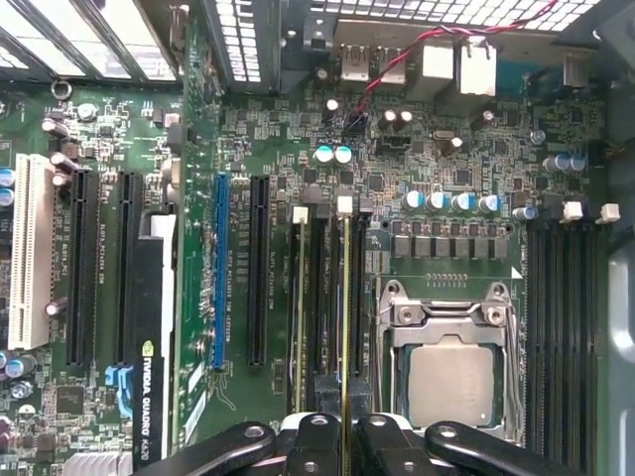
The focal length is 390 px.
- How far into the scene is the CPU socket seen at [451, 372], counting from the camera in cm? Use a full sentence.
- The CPU socket seen at [451, 372] sits 19.4 cm from the camera.
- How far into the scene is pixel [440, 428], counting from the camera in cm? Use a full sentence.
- Pixel [440, 428] sits 10.9 cm from the camera.
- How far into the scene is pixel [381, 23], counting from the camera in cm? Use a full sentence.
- Pixel [381, 23] sits 16.5 cm from the camera.
